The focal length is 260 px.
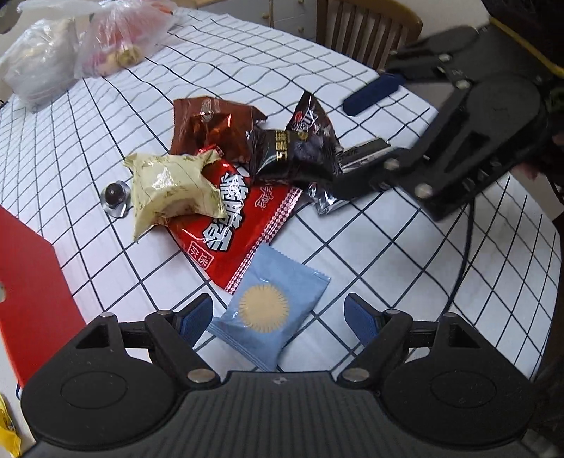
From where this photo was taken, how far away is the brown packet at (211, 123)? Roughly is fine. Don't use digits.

Two hundred thirteen millimetres.

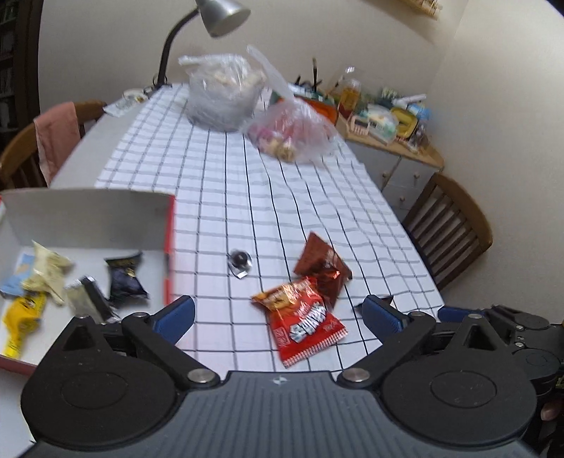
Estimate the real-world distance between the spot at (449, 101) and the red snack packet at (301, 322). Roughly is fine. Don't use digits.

One thousand two hundred eighty-one millimetres.

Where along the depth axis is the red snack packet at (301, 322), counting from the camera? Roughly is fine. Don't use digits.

Three hundred nineteen millimetres.

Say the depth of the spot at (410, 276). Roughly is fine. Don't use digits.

Four hundred seventy-nine millimetres.

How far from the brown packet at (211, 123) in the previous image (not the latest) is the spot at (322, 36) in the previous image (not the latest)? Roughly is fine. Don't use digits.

One thousand seventeen millimetres.

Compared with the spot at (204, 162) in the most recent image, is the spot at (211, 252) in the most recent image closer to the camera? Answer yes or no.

Yes.

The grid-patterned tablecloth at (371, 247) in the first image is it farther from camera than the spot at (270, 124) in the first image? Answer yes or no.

No.

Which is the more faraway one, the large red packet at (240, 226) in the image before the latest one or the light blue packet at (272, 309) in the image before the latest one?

The large red packet.

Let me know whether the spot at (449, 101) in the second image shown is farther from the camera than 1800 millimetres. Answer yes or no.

No.

